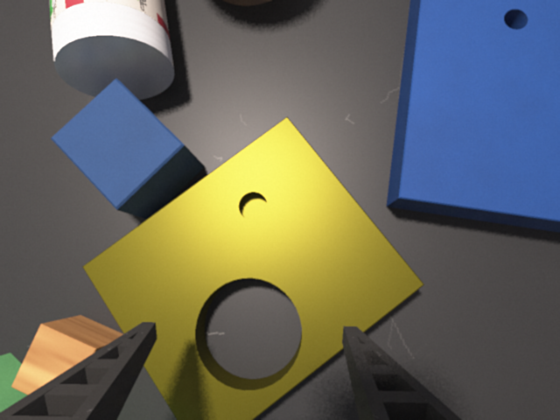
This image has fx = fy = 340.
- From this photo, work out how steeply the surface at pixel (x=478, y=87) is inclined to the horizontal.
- 0 degrees.
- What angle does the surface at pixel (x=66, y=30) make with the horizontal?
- 19 degrees.
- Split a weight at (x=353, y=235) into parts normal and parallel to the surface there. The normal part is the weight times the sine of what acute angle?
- 90 degrees.
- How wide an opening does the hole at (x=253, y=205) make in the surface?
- 0.5 in.
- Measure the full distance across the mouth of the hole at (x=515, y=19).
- 0.4 in.
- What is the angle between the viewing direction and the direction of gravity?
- 10 degrees.
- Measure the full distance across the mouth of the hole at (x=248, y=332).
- 1.8 in.
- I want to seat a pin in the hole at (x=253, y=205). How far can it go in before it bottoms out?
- 0.3 in.
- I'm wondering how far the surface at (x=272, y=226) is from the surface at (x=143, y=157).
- 2.4 in.
